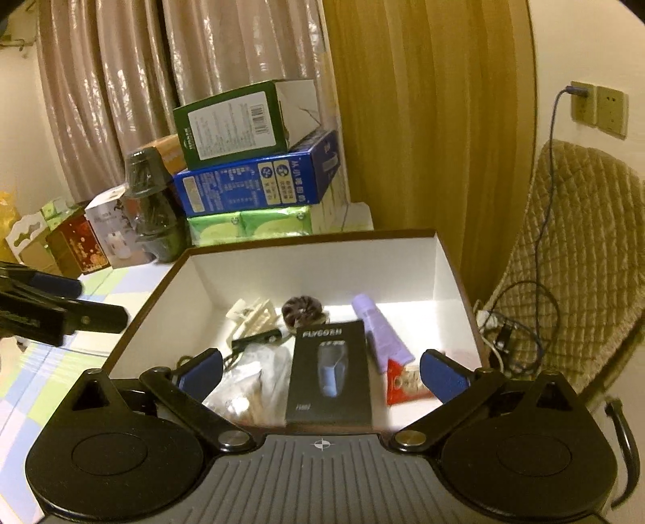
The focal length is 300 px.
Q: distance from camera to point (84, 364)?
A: I'd say 0.383 metres.
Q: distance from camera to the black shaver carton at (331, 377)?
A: I'd say 0.272 metres.
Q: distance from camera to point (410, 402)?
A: I'd say 0.277 metres.
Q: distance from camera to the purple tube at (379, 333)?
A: I'd say 0.336 metres.
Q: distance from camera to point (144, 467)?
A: I'd say 0.042 metres.
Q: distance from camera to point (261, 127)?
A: I'd say 0.412 metres.
